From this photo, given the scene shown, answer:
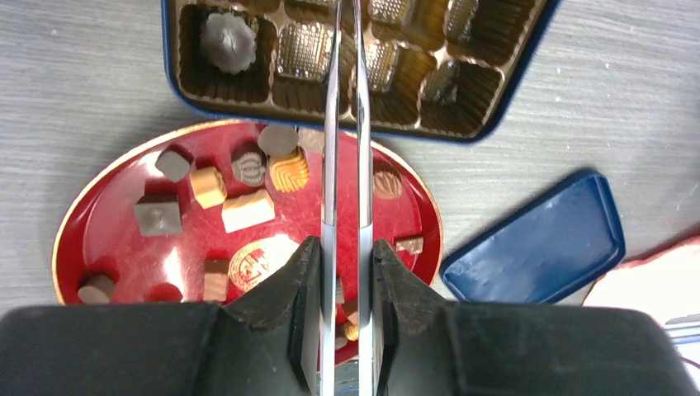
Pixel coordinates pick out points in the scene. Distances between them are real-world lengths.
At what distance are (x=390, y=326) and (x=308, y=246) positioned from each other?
5.8 cm

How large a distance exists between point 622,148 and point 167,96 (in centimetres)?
38.7

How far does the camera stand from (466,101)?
236mm

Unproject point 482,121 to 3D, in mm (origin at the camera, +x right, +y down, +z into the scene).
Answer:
(82, -49, 220)

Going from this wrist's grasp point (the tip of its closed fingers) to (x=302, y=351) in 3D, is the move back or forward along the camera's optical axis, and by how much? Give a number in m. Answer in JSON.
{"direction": "back", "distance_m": 0.057}

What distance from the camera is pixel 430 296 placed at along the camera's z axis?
8.4cm

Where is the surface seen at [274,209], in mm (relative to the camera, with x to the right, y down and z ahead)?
(-59, 7, 281)

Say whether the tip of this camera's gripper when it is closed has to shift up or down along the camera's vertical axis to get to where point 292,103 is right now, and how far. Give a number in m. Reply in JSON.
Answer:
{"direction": "up", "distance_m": 0.071}

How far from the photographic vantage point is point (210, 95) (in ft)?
0.585

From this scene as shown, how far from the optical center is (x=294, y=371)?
82 mm

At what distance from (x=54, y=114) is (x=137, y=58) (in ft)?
0.203

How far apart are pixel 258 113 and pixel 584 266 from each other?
43.4 cm

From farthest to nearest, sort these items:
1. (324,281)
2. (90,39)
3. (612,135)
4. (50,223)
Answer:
(612,135) → (50,223) → (90,39) → (324,281)

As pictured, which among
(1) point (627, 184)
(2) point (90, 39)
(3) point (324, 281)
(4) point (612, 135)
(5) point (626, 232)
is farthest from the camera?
(5) point (626, 232)

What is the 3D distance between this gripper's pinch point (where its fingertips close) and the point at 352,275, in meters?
0.205

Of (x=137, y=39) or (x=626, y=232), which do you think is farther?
(x=626, y=232)

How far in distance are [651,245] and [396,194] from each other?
15.20 inches

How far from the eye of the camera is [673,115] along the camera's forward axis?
0.323m

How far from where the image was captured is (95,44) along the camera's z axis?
0.193 m

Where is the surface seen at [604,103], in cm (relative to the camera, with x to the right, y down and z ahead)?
(21.4, -8.1, 29.6)

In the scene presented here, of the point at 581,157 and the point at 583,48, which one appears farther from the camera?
the point at 581,157

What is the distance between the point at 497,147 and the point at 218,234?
0.240 metres

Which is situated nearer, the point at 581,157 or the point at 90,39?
the point at 90,39

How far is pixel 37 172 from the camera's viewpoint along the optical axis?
0.742 feet

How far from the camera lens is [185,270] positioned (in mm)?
297

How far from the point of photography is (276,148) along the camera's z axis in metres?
0.233

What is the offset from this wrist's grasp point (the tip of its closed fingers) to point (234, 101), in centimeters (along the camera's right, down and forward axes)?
(-5.6, -6.8, 3.1)
